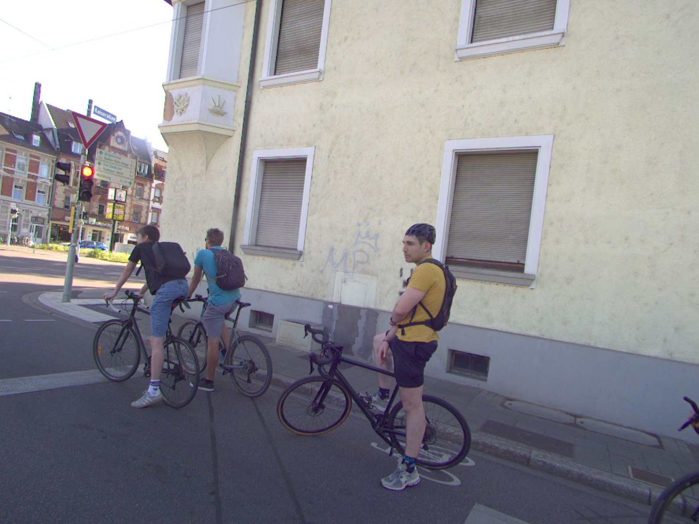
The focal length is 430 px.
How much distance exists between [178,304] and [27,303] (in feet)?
24.2

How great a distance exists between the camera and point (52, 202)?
52986 mm

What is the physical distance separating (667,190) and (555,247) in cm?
139

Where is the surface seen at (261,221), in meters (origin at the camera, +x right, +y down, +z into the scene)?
(-1.83, -0.81, 8.86)

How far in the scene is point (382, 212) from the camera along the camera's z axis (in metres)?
7.41

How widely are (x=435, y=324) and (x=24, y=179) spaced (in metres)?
61.8

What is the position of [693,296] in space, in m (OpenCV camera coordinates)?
(4.13, 0.40, 5.39)

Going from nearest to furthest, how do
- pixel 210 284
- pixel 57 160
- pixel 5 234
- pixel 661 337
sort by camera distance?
pixel 210 284 < pixel 661 337 < pixel 5 234 < pixel 57 160

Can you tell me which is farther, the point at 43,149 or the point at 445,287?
the point at 43,149

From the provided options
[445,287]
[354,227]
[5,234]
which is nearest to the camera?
[445,287]

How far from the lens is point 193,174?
971cm

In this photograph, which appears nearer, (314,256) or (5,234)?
(314,256)

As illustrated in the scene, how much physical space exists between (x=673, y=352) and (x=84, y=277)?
61.2ft

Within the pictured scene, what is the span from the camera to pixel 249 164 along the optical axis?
29.2 ft

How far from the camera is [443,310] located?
3.30 metres

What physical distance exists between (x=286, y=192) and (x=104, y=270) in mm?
18155

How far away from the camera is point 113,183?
10487mm

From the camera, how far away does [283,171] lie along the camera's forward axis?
342 inches

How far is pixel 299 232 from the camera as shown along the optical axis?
27.2 feet

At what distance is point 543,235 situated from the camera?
20.4 ft

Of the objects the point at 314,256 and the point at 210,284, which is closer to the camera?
the point at 210,284

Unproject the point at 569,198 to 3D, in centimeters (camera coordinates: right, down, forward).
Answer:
(299, -84, 608)

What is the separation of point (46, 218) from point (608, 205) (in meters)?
62.6
